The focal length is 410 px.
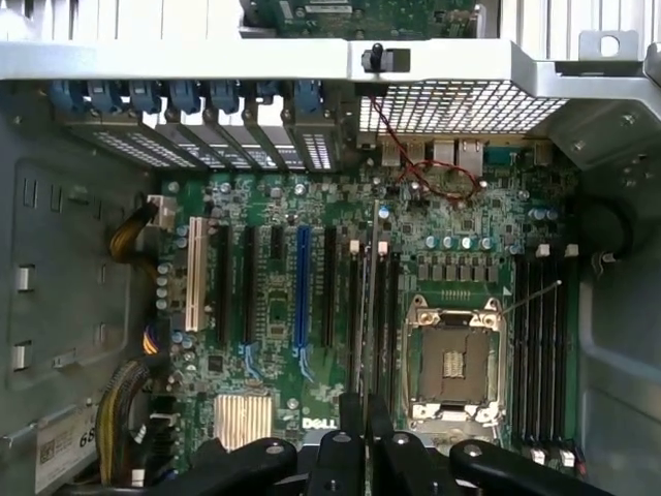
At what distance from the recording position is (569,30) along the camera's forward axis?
184mm

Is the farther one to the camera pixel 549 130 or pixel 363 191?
pixel 363 191

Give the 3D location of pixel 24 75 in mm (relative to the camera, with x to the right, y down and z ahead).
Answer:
(-130, -75, 171)

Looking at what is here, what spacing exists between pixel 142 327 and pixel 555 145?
333 millimetres

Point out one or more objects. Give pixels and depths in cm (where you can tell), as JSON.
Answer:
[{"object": "ram", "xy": [370, 310]}, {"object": "CPU socket", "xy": [455, 362], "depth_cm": 30.8}]

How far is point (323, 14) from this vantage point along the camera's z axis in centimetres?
28.2

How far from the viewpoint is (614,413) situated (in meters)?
0.262

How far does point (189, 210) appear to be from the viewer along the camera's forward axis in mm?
322

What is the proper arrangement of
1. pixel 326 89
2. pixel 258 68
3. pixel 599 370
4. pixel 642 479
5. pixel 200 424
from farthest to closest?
pixel 200 424, pixel 599 370, pixel 642 479, pixel 326 89, pixel 258 68

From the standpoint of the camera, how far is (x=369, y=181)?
31.6 cm

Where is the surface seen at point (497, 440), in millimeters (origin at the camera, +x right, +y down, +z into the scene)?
(123, 138, 296)

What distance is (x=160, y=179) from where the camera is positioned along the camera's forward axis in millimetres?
324

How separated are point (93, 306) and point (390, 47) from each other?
22.9 centimetres

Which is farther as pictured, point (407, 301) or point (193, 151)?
point (407, 301)

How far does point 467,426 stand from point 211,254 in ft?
0.766

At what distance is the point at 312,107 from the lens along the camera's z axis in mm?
198

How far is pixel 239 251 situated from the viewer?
31.9cm

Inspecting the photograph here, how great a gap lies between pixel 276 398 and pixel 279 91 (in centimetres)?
22.5
